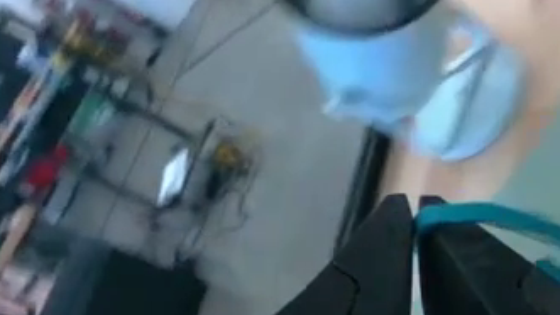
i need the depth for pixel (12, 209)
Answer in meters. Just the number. 3.16
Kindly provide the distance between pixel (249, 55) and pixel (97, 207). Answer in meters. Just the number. 1.42
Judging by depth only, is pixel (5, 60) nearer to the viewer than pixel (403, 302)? No.
